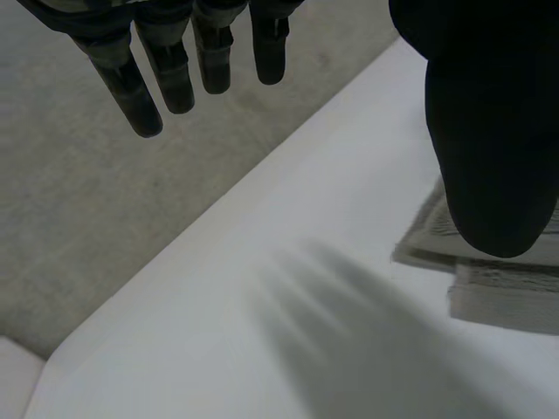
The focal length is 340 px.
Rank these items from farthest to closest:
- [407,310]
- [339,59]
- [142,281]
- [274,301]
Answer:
[339,59] > [142,281] > [274,301] > [407,310]

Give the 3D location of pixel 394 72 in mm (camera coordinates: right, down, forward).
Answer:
(197, -241, 589)

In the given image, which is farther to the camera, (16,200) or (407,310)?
(16,200)

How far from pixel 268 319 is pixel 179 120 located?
1.485ft

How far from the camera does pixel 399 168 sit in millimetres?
345

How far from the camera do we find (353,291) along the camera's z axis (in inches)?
10.16

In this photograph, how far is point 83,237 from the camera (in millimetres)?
601

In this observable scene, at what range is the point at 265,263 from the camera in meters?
0.37

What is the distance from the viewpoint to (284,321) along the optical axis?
28.0 cm

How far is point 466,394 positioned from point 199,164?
57.5 cm

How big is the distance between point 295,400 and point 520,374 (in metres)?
0.13

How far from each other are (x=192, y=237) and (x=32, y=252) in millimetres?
270

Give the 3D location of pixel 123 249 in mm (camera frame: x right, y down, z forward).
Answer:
(-289, 68, 631)

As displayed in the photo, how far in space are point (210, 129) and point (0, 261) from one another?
41.5cm

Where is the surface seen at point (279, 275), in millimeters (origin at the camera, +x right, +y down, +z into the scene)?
(-1, 62, 335)

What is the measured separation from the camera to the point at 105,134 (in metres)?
0.58

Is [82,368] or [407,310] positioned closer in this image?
[407,310]

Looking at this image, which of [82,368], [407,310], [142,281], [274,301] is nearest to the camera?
[407,310]

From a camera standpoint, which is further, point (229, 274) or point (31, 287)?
point (31, 287)

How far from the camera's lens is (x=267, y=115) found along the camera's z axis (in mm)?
682

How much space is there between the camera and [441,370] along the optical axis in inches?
6.96

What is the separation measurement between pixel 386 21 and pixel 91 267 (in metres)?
0.78

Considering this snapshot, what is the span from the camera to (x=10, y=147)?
53.4 centimetres
